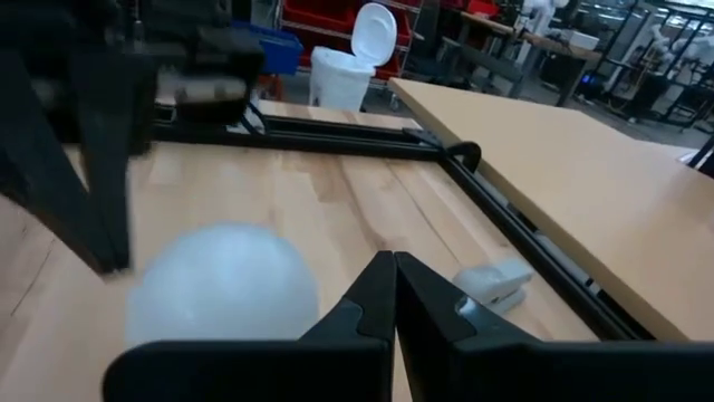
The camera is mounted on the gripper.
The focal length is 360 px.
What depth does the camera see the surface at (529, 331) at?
0.314 meters.

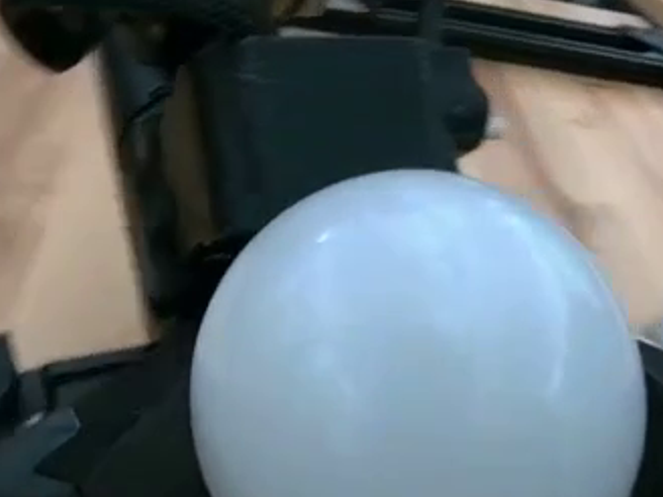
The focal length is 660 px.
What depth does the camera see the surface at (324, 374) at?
0.071 meters.

